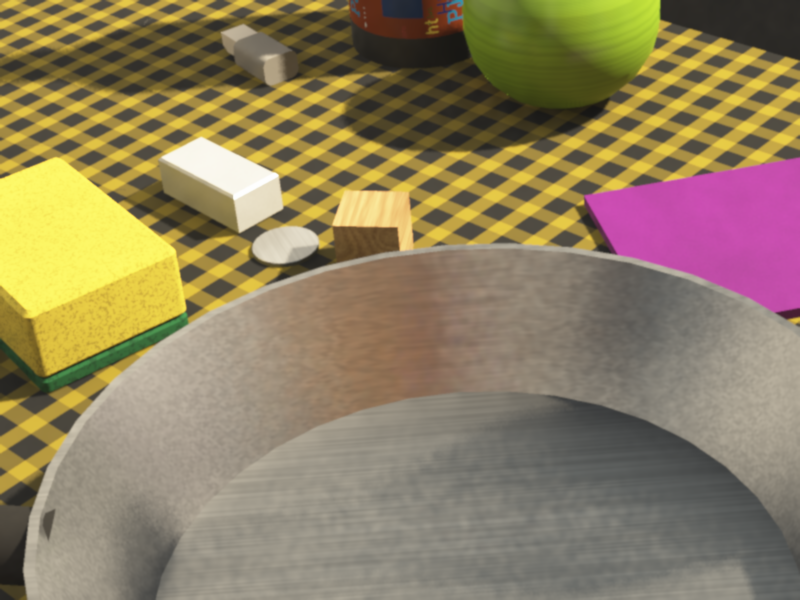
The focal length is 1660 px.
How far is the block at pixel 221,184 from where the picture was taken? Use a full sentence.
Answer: From the lens, the block at pixel 221,184 is about 0.649 meters away.
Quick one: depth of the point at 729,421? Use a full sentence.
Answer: The point at 729,421 is at a depth of 0.512 meters.
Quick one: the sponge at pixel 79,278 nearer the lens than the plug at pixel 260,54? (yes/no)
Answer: yes
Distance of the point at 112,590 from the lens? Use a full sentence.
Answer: From the viewpoint of this photo, the point at 112,590 is 0.468 meters away.
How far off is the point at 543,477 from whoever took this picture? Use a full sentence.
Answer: The depth at the point at 543,477 is 0.514 meters.
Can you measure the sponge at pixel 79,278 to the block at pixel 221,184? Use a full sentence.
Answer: The 3D distance between the sponge at pixel 79,278 and the block at pixel 221,184 comes to 0.096 meters.
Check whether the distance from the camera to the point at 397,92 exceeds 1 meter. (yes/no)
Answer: no
